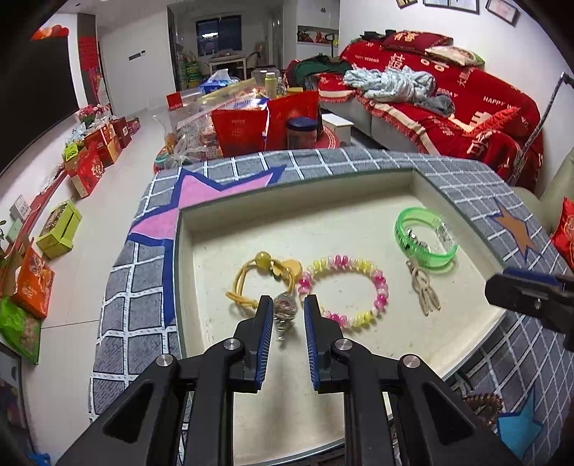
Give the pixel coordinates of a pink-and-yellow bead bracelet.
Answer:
(380, 286)

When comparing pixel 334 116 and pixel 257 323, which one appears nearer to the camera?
pixel 257 323

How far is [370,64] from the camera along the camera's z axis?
1663mm

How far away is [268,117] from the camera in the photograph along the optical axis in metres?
0.517

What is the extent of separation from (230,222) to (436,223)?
0.748 feet

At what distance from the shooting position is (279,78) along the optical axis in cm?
80.2

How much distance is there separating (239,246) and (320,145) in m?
0.716

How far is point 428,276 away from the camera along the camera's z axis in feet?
0.590

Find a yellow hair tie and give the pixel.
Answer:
(263,258)

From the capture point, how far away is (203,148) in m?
0.610

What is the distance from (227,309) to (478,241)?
0.870ft

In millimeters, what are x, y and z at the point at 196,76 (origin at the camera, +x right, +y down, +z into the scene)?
(-2268, -4109, 3841)

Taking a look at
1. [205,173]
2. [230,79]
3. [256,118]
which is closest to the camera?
[205,173]

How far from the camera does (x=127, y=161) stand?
160.4 centimetres

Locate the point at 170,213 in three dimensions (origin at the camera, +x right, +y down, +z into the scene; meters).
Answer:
(-0.143, -0.038, 0.237)

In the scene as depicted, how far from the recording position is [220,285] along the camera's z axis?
0.580 ft

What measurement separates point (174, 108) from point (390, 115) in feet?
3.855

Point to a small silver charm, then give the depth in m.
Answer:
(284, 307), 0.159 m

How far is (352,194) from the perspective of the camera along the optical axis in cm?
24.3

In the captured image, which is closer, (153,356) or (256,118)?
(153,356)
